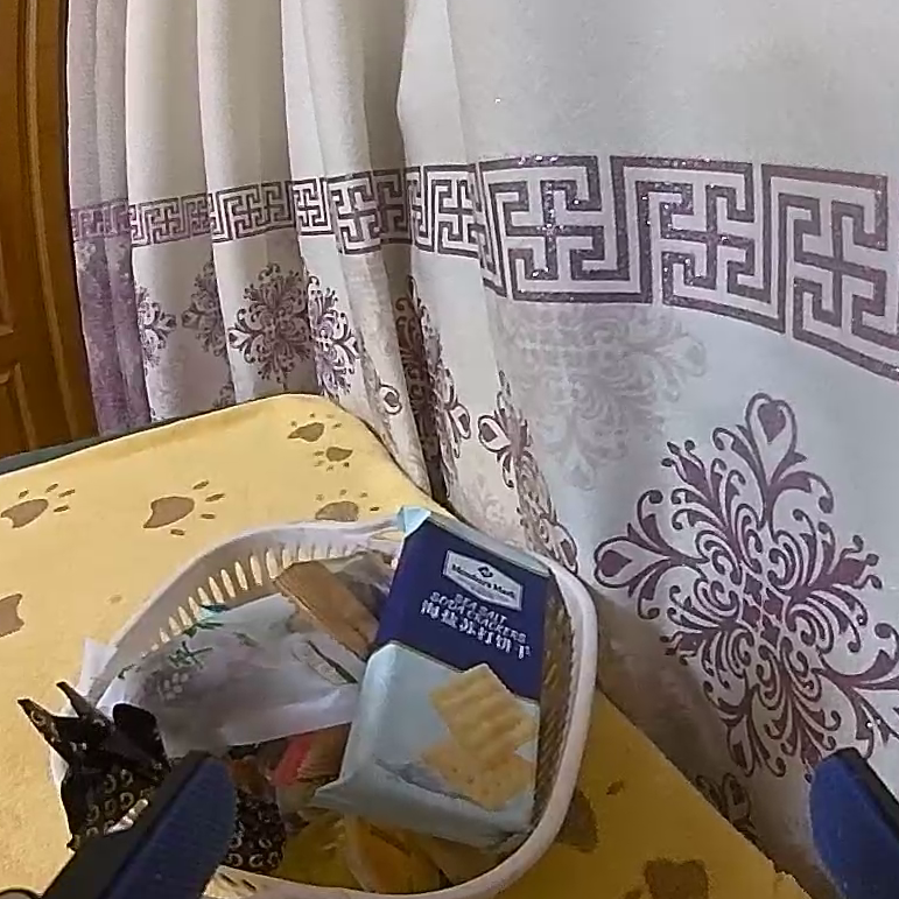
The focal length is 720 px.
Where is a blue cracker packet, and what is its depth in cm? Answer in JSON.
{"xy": [442, 743], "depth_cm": 19.1}
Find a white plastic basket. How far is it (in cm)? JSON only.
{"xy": [229, 575], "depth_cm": 28.4}
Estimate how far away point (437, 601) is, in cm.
22.9
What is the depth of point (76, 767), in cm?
14.8
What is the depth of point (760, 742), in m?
0.25
